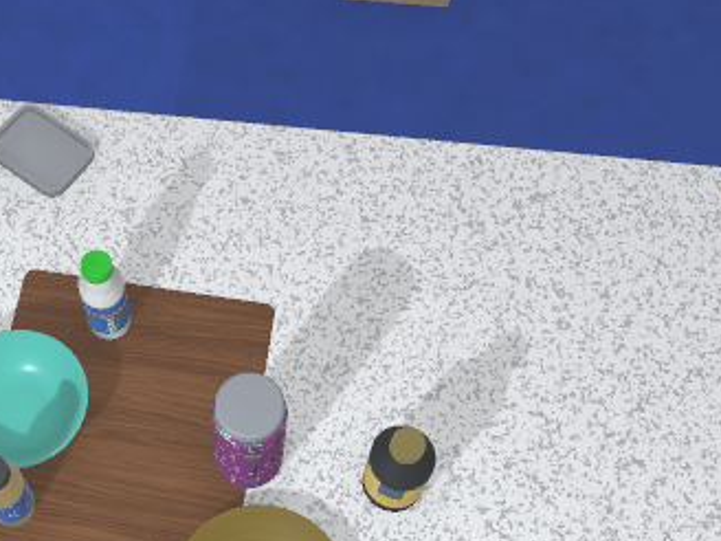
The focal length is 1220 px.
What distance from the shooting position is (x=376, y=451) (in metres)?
1.099

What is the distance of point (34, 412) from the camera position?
1174 millimetres

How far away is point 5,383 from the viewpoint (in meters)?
1.183

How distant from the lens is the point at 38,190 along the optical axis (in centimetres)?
128.3

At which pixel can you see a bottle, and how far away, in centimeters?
(398, 467), 108.4 centimeters

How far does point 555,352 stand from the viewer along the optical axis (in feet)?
4.127

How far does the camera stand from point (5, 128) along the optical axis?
130.7 centimetres

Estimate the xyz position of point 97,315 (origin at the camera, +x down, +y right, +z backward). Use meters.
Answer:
(0.044, -0.254, -1.165)

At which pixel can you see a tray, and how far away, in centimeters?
[40, 150], 130.6 centimeters

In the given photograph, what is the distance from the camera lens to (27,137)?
1311mm

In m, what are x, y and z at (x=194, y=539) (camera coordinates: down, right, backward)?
(0.251, -0.153, -1.118)

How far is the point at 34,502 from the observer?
3.710 feet
